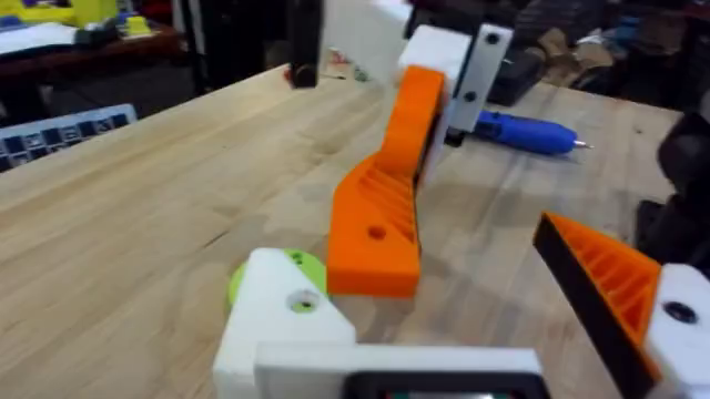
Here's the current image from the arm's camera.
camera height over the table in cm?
28.9cm
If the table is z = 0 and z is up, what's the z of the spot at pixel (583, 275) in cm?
21.4cm
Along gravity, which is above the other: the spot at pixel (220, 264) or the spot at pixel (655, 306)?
The spot at pixel (655, 306)
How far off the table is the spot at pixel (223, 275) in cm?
0.0cm
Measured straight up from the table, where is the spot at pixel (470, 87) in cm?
19.9cm
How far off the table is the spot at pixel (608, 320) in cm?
21.4cm
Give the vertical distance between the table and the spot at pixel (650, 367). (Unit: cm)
21.8cm
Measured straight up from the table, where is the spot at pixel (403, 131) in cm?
21.3cm
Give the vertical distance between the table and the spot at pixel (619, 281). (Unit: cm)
21.8cm
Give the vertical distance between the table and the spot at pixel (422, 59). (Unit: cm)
22.9cm
